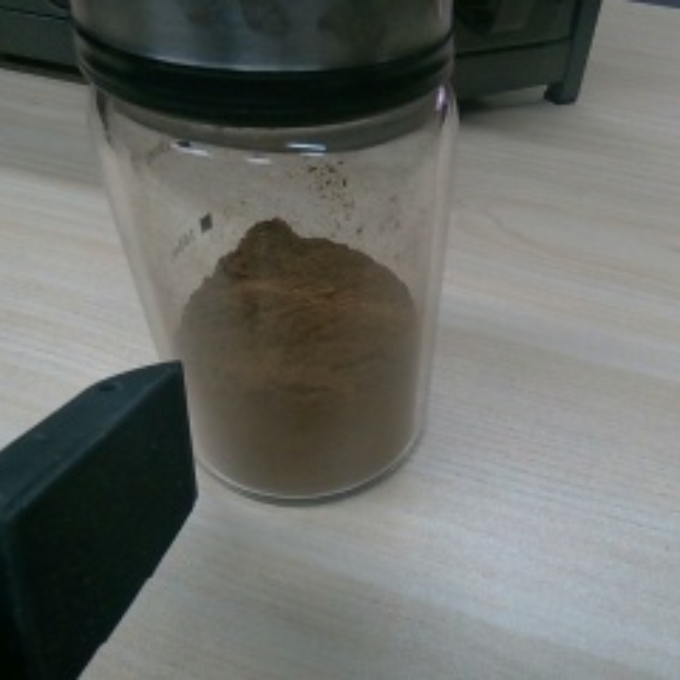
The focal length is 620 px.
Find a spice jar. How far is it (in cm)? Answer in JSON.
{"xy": [273, 111], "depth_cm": 10.9}
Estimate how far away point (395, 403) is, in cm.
17.0
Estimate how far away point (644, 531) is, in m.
0.184
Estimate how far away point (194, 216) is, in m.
0.121
